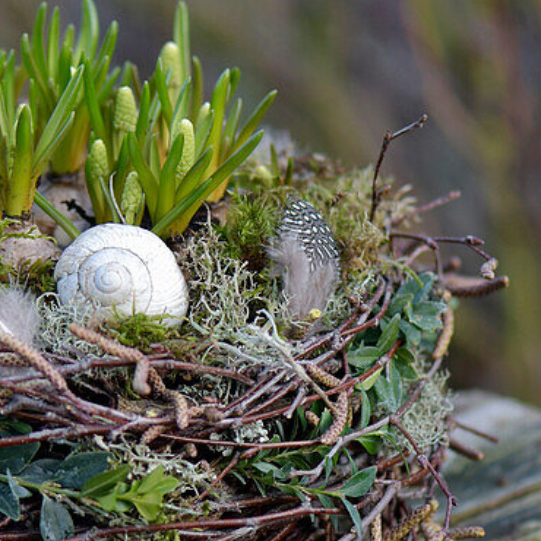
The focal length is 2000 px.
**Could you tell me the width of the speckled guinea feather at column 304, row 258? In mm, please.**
22 mm

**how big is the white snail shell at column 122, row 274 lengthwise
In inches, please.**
1.7 in

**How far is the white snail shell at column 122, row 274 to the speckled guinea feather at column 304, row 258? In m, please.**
0.066 m

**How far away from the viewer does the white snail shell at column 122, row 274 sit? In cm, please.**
64.6 cm

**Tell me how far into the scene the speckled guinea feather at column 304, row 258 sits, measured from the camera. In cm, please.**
66.9 cm

